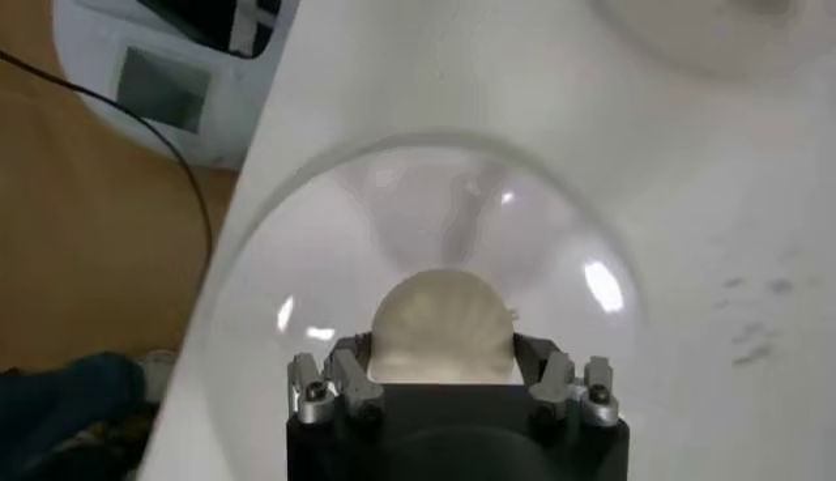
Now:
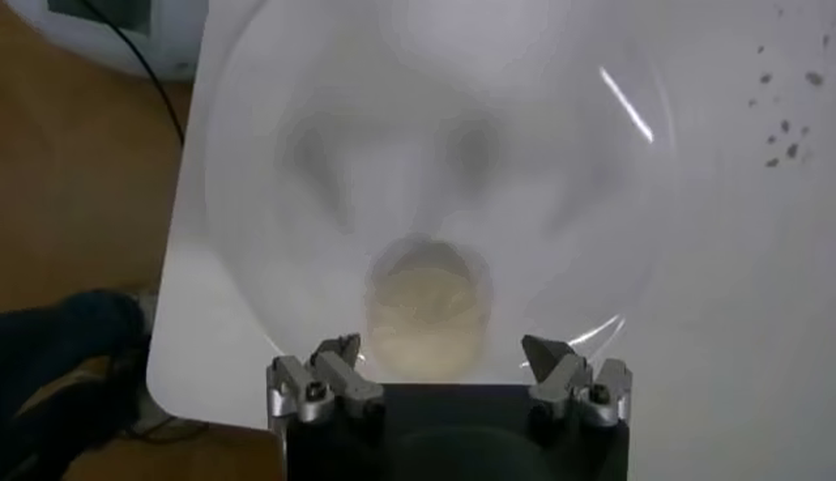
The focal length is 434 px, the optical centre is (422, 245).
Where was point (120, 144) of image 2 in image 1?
[154, 216]
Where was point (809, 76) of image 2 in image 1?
[776, 280]
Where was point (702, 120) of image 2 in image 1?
[674, 313]
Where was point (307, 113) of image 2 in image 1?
[306, 288]
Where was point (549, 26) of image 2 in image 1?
[530, 227]
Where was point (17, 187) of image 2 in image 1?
[56, 247]
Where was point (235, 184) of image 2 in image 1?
[234, 348]
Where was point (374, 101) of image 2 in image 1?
[367, 280]
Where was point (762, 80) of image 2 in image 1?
[731, 280]
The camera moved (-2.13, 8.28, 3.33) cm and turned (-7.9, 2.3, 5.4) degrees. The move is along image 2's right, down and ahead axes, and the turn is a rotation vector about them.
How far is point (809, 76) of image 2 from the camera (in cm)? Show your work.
Same point in image 1: (776, 280)
Lens distortion: small
Corrected for the turn = (776, 280) rotated by (7.9, -2.3, -5.4) degrees = (748, 188)
Disparity in y = 188 - 76 = 112 px
Pixels from centre = 188 - 245 = -57 px
Depth = (focal length * move down - pixels from centre * move ahead) / disparity = (434 * 8.28 - (-57) * 3.33) / 112 = (3593.52 - (-189.81)) / 112 = 3783.33 / 112 = 33.8 cm
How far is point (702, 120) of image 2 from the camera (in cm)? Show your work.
Same point in image 1: (674, 313)
Lens distortion: small
Corrected for the turn = (674, 313) rotated by (7.9, -2.3, -5.4) degrees = (652, 229)
Disparity in y = 229 - 120 = 109 px
Pixels from centre = 229 - 245 = -16 px
Depth = (focal length * move down - pixels from centre * move ahead) / disparity = (434 * 8.28 - (-16) * 3.33) / 109 = (3593.52 - (-53.28)) / 109 = 3646.8 / 109 = 33.5 cm
